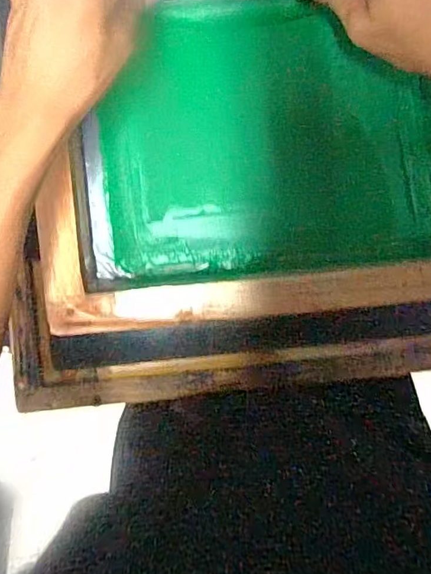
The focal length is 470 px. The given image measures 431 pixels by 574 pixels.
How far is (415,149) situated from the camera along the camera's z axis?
0.401m

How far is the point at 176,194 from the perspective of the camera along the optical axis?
406mm

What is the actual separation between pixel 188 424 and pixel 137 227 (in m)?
0.169

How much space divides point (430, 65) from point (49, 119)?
24.7 cm

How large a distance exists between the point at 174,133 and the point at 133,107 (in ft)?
0.136

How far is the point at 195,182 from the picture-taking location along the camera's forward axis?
404mm

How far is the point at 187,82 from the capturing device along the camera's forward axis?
37.4cm

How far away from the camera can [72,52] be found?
252 millimetres

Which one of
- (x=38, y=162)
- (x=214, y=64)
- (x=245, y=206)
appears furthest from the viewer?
(x=245, y=206)

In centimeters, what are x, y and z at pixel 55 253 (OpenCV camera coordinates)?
(-12.8, -3.0, 37.8)

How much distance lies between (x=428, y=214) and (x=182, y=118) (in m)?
0.226

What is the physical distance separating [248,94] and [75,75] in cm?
17.0

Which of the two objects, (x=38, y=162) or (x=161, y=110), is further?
(x=161, y=110)

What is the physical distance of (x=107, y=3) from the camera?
0.819 ft

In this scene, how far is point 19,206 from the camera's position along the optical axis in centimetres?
28.3

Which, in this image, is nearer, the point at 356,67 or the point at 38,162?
the point at 38,162

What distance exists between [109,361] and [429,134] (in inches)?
13.57

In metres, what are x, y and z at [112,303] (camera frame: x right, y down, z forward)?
(-0.083, 0.009, 0.388)

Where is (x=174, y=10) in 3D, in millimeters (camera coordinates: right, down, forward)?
(-34, -228, 348)

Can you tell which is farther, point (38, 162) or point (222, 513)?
point (222, 513)

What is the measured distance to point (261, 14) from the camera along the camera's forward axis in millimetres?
353

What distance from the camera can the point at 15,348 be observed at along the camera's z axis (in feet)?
1.434

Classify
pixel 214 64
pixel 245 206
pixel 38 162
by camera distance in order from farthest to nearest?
1. pixel 245 206
2. pixel 214 64
3. pixel 38 162
